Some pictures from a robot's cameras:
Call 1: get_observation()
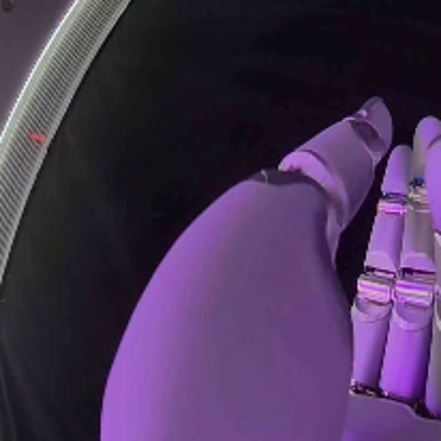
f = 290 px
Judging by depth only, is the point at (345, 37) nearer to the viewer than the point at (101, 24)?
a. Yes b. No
a
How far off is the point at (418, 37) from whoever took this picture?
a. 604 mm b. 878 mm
a
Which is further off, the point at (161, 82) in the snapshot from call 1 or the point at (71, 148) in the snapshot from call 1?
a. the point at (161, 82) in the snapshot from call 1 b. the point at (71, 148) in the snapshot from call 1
b
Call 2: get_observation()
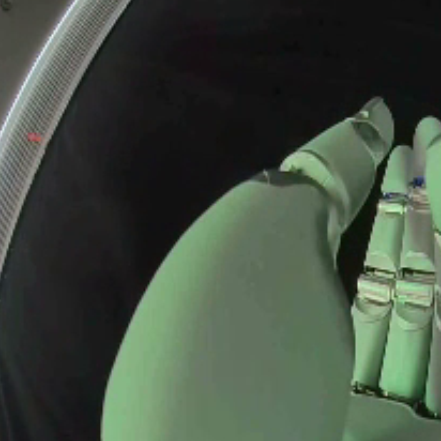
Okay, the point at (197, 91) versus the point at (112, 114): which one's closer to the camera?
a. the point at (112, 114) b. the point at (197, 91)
b
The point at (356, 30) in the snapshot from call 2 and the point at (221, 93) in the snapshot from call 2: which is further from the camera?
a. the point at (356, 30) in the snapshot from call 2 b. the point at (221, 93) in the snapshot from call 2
b
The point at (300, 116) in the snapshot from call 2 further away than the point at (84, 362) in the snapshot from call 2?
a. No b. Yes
a
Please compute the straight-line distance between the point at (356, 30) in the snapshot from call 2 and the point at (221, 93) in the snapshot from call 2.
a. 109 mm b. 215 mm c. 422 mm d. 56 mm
c
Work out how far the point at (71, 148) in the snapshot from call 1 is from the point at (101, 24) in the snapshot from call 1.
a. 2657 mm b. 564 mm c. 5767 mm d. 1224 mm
b
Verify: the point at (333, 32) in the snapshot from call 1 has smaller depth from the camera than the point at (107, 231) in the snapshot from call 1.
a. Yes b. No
a
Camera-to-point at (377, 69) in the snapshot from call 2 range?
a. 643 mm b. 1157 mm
a
